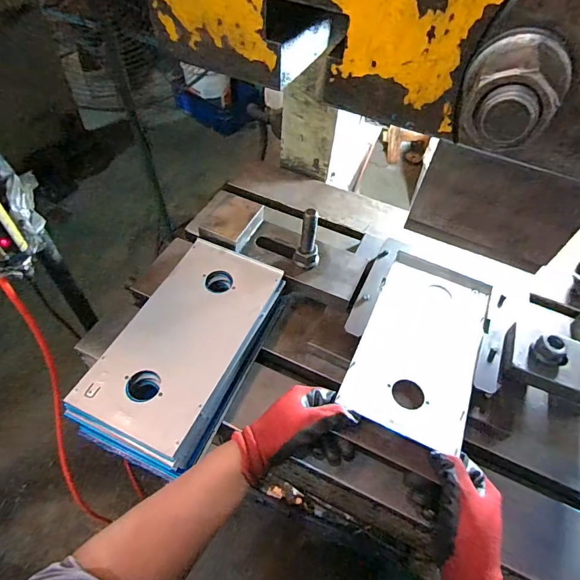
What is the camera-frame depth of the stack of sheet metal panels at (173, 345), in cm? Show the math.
Opposite edges: (229, 249), (120, 456)
Physical span parallel to the image plane: about 31.0 cm
Span in the image = sqrt((229 - 120)^2 + (456 - 249)^2) = 234 px
Focal length: about 400 px
Distance = focal length * physical span / span in the image = 400 * 31.0 / 234 = 53.0 cm
